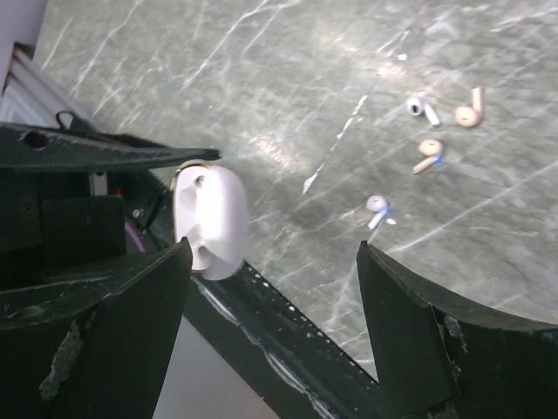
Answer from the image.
<question>Find out if the earbuds at (427, 150) is farther than 60 centimeters from the camera</question>
<answer>no</answer>
<question>What's the range from the camera to the spot at (510, 244) (centimeters)?</question>
<answer>26.8</answer>
<question>In this picture, how far from the camera is the spot at (437, 109) (centimeters)?</question>
<answer>28.3</answer>
<question>The spot at (379, 324) — depth (centimeters)?</question>
<answer>11.4</answer>
<question>What's the camera's distance to the spot at (451, 257) (centimeters)?</question>
<answer>28.9</answer>
